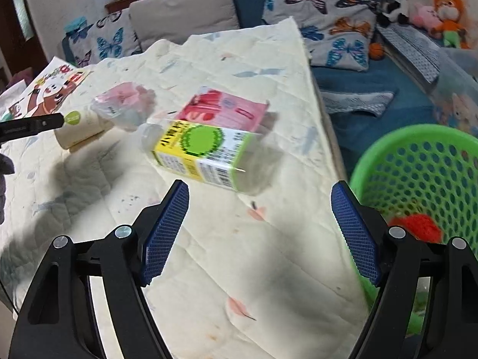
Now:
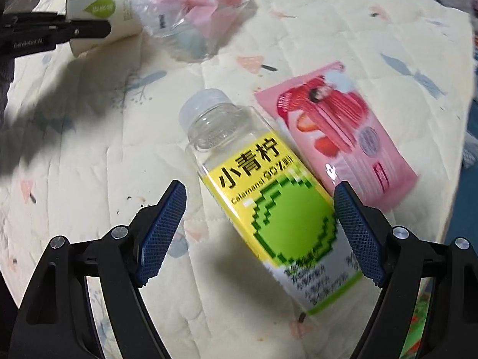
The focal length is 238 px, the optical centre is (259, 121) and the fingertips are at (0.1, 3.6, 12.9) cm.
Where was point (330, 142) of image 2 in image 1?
[209, 114]
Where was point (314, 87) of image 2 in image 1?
[193, 100]
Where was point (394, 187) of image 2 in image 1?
[257, 115]
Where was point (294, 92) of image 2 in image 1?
[185, 108]
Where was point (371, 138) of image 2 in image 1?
[228, 101]
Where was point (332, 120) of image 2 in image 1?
[206, 106]
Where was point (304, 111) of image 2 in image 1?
[192, 111]
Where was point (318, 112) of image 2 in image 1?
[198, 107]
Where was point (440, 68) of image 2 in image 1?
[278, 58]
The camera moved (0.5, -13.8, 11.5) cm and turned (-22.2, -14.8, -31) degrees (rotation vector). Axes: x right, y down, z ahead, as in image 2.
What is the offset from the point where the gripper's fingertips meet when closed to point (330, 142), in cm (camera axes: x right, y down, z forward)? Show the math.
Same point in image 1: (209, 114)
Lens distortion: small
Corrected for the turn = (209, 114) rotated by (22.2, 14.8, 31) degrees = (305, 10)
Parallax in y = 10 - 142 = -132 px
Pixels from centre = 10 - 121 = -111 px
Depth = (focal length * move down - pixels from centre * move ahead) / parallax = (238 * (-13.8) - (-111) * 11.5) / (-132) = (-3284.4 - (-1276.5)) / (-132) = -2007.9 / (-132) = 15.2 cm
Right of the camera: about 4.7 cm
Down from the camera: about 1.3 cm
From the fingertips = (right, down, depth) - fingertips = (4.7, 1.3, 15.2) - (0.1, 3.6, 12.9) = (4.6, -2.3, 2.3) cm
Between the fingers? no
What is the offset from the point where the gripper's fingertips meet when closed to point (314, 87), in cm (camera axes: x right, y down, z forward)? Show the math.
Same point in image 1: (193, 100)
Lens distortion: small
Corrected for the turn = (193, 100) rotated by (22.2, 14.8, 31) degrees = (298, -14)
Parallax in y = -14 - 87 = -101 px
Pixels from centre = -14 - 121 = -135 px
Depth = (focal length * move down - pixels from centre * move ahead) / parallax = (238 * (-13.8) - (-135) * 11.5) / (-101) = (-3284.4 - (-1552.5)) / (-101) = -1731.9 / (-101) = 17.1 cm
Right of the camera: about 4.1 cm
Down from the camera: about -2.5 cm
From the fingertips = (right, down, depth) - fingertips = (4.1, -2.5, 17.1) - (0.1, 3.6, 12.9) = (4.0, -6.1, 4.2) cm
Between the fingers? no
